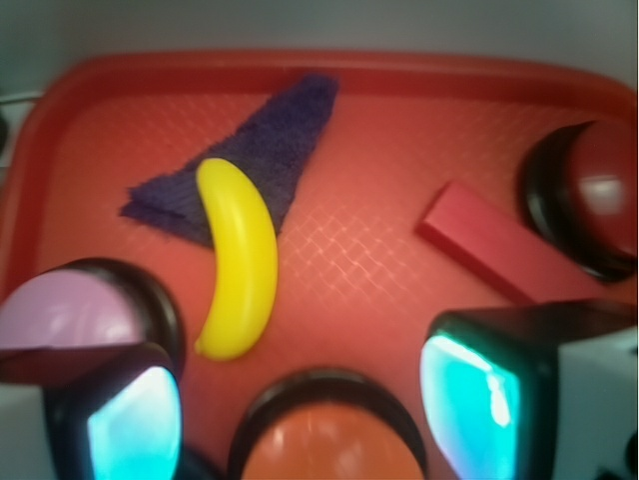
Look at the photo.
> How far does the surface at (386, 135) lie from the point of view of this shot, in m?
0.177 m
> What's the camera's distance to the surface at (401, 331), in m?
0.155 m
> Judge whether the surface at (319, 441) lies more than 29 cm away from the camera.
no
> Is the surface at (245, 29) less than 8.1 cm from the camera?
no
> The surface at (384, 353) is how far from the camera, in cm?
15.3 cm
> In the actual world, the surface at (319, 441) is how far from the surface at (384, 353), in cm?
5.2 cm
